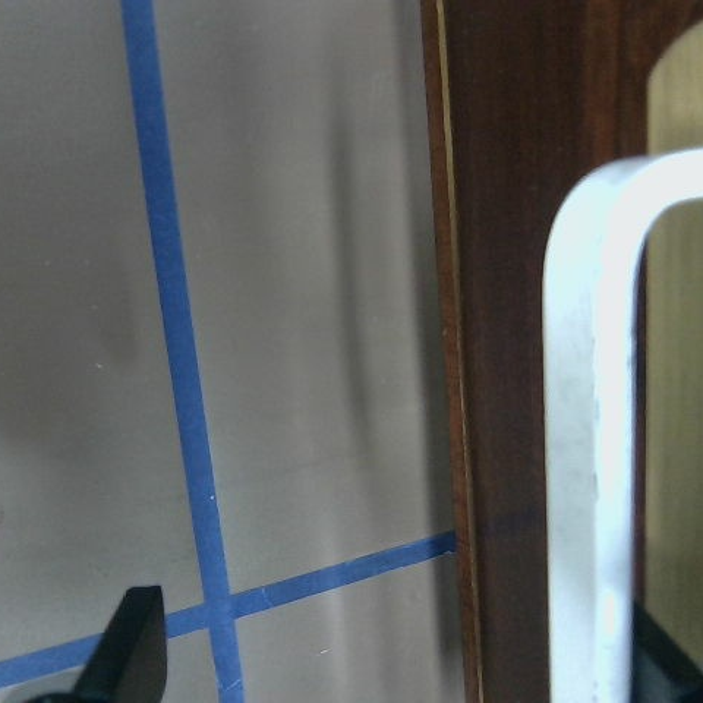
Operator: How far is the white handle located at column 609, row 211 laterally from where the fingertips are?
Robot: Right by 4.4cm.
